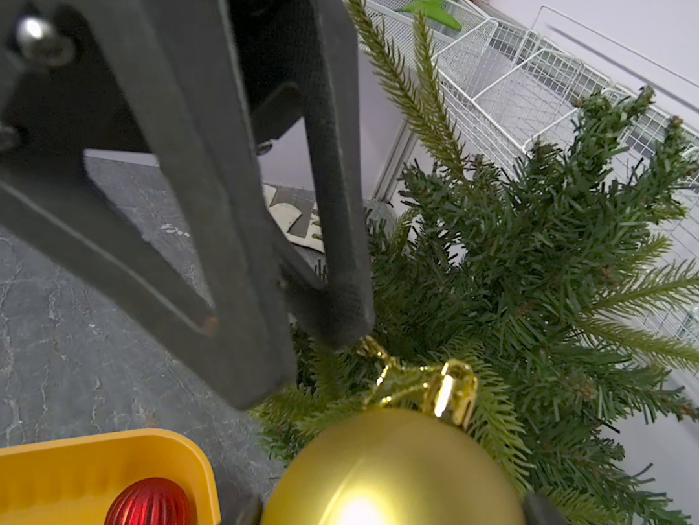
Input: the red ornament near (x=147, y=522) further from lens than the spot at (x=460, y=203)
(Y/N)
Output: Y
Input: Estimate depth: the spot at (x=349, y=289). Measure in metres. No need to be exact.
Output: 0.09
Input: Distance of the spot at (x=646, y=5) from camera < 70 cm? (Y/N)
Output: Y
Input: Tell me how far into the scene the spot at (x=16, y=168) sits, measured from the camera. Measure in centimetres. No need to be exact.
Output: 8
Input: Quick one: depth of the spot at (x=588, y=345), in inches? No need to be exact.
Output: 9
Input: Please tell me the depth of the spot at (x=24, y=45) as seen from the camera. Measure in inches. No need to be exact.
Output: 3
